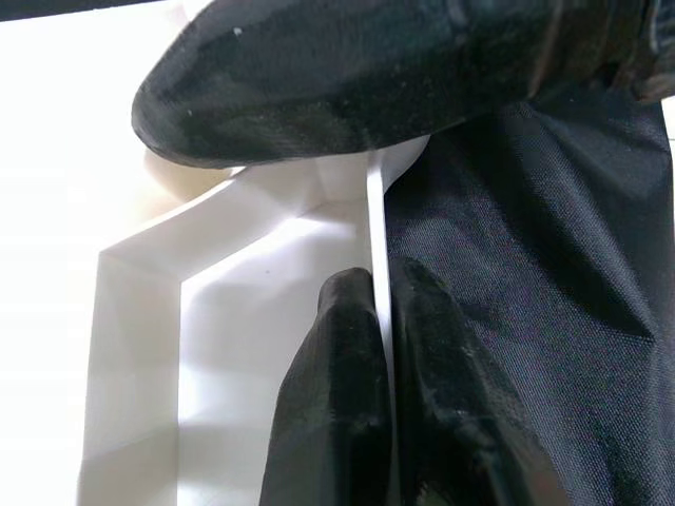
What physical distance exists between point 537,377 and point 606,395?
0.058 feet

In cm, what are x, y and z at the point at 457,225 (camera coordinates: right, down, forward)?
(3.6, -0.9, 13.3)

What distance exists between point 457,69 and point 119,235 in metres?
0.101

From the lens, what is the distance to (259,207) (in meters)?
0.124

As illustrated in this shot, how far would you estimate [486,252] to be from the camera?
0.130m

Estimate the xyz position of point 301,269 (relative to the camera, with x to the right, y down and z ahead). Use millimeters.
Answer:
(-14, 6, 144)

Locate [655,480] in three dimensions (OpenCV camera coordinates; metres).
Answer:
(0.076, 0.055, 0.103)

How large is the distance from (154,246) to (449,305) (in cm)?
9.4

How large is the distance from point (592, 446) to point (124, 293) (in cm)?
13.4

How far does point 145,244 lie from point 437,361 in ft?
0.323

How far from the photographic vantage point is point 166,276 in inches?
5.71

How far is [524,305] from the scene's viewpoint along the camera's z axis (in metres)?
0.124

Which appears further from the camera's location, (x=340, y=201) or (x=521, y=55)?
(x=340, y=201)

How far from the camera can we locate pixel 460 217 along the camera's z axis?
134mm

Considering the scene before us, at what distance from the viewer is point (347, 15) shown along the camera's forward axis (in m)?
0.061

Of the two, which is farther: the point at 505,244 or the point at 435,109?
the point at 505,244

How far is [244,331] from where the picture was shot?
0.140 metres

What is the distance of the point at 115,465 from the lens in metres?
0.100

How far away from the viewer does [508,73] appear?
0.067 meters

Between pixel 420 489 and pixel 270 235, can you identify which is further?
pixel 270 235

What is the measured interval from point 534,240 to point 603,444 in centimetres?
5.7
